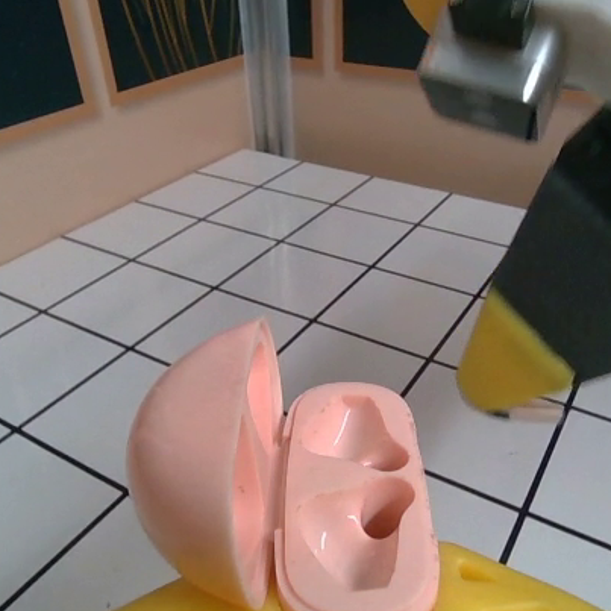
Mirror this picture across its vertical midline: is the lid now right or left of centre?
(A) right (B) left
(A) right
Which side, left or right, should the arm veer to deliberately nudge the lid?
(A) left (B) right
(A) left
